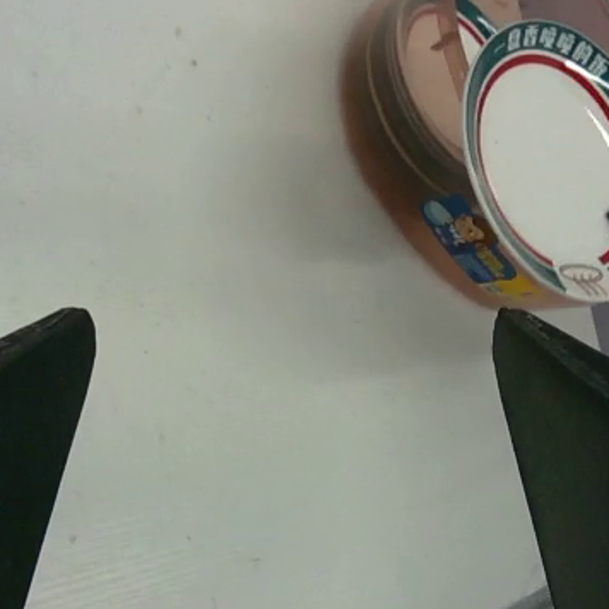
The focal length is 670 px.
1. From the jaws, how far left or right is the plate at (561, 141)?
The lateral move that lines the hand up with the plate at (561, 141) is 18.4 cm right.
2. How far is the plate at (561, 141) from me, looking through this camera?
In camera coordinates, the plate at (561, 141) has a depth of 48.6 cm.
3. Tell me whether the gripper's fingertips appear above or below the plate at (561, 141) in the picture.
The gripper's fingertips appear below the plate at (561, 141) in the picture.
